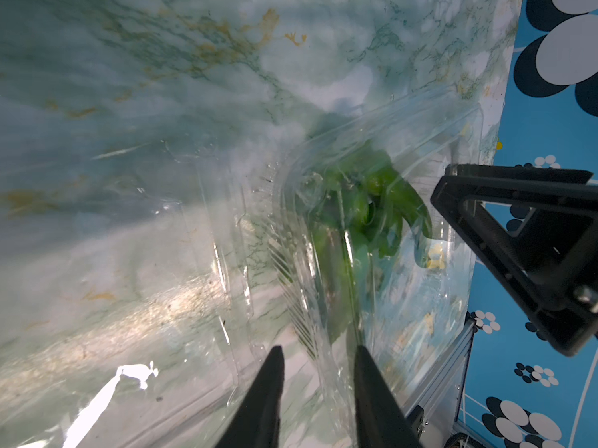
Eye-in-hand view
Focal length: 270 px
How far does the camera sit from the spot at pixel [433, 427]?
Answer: 51.9 cm
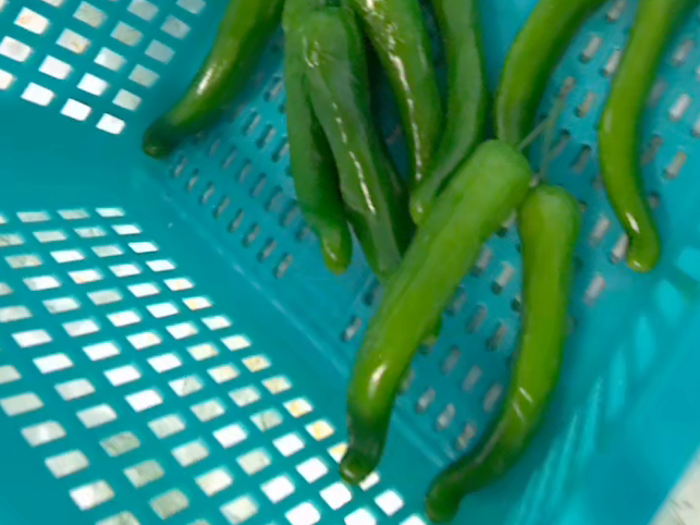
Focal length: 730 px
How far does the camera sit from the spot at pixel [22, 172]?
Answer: 29.0 cm
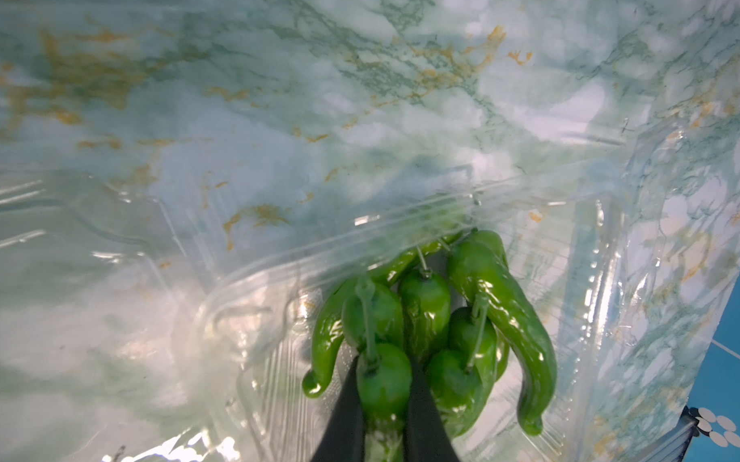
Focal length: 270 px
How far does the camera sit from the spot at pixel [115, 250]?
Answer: 9.2 cm
